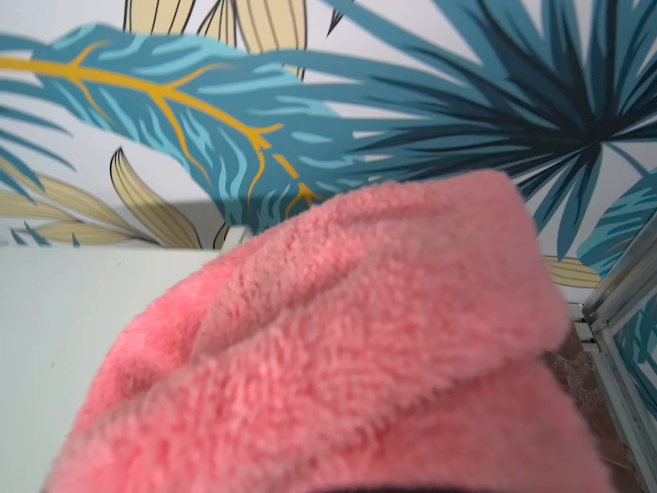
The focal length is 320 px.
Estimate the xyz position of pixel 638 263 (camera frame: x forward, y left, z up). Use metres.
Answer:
(0.448, -0.378, -0.020)

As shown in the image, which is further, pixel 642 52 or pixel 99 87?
pixel 99 87

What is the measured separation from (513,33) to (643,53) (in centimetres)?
10.4

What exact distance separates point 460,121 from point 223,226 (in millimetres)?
332

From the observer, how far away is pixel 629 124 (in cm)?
33.9

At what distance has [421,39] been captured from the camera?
0.954ft

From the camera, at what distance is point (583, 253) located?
471 mm

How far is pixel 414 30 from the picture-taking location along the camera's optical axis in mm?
285

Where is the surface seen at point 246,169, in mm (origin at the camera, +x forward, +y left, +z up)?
(395, 105, 91)

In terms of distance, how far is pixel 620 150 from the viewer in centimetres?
36.0

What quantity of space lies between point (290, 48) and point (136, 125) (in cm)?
20.5

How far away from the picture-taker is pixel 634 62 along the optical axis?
300mm

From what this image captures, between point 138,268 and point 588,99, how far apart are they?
1.370 ft

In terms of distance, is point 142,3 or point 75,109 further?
point 75,109

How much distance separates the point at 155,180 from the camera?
0.41 m

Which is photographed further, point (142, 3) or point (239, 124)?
point (239, 124)

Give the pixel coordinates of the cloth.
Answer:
(333,352)

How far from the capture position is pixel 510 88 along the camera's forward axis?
0.32 metres
